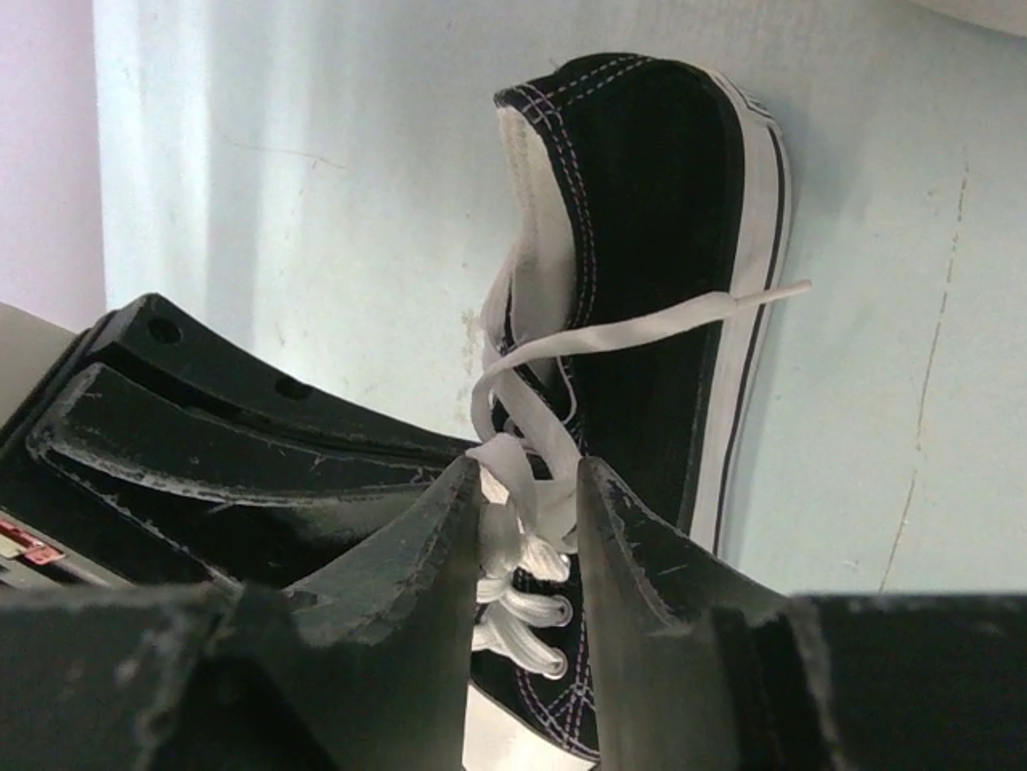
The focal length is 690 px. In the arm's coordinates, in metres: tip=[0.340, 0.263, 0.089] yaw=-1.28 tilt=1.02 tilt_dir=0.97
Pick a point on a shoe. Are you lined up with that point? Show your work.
Shoe: at (625, 314)
Going straight down, the gripper lands at: (657, 433)
Offset right in the image ≈ -0.006 m
Offset up in the image ≈ 0.031 m
Image right, in the arm's axes = (cos(yaw), sin(yaw)) = (cos(-1.28), sin(-1.28)) = (0.287, -0.958)
Image up, in the arm's axes = (-sin(yaw), cos(yaw)) = (0.958, 0.287)
Move = offset right · image right + offset up · image up = -0.006 · (0.287, -0.958) + 0.031 · (0.958, 0.287) = (0.028, 0.015) m
Target = tip + move = (0.340, 0.263) + (0.028, 0.015) = (0.368, 0.278) m
Distance to move = √(0.028² + 0.015²) = 0.032 m
Lined up (within 0.02 m)? 0.032 ≥ 0.02, so no
